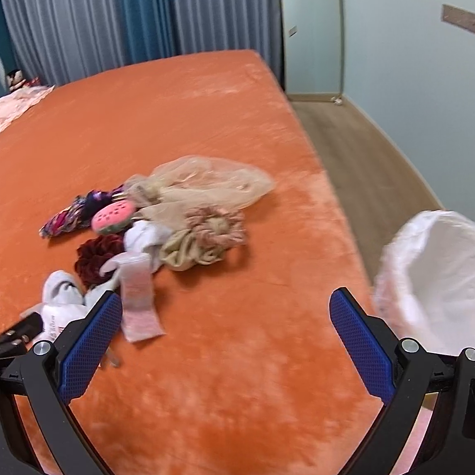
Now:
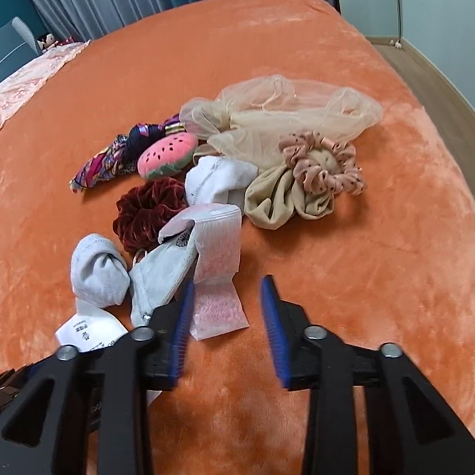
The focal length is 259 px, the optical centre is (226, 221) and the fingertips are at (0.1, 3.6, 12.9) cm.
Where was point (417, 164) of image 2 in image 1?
[298, 221]
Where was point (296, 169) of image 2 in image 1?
[194, 232]
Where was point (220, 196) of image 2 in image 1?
[147, 248]
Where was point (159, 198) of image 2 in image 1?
[106, 249]
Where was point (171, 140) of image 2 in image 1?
[117, 206]
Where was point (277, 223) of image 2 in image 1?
[181, 266]
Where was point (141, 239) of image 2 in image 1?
[94, 277]
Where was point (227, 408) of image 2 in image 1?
[151, 387]
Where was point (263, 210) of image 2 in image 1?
[172, 258]
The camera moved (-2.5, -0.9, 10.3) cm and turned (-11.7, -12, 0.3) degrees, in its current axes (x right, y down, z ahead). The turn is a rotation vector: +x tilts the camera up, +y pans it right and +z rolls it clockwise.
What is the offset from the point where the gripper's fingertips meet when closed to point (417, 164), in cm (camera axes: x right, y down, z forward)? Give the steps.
Same point in image 1: (298, 221)
Lens distortion: too large to triangulate
Depth by eye ≈ 20.3 cm
Right of the camera ≈ 19.1 cm
Down from the camera ≈ -5.7 cm
Offset = (right, down, depth) − fingertips = (19.1, -5.7, 20.3) − (0.1, 3.6, 12.9) = (19.0, -9.3, 7.4) cm
Would closing now pinch that exact spot? no
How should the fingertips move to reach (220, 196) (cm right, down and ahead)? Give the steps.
Same point in image 1: (147, 248)
Lens distortion: too large to triangulate
Depth by eye ≈ 20.2 cm
Right of the camera = (x − centre x) × depth / focal length = (220 − 226) × 20.2 / 259 = -0.5 cm
Down from the camera = (y − centre y) × depth / focal length = (196 − 221) × 20.2 / 259 = -1.9 cm
Offset = (right, down, depth) − fingertips = (-0.5, -1.9, 20.2) − (0.1, 3.6, 12.9) = (-0.6, -5.5, 7.3) cm
Would closing now pinch that exact spot? no
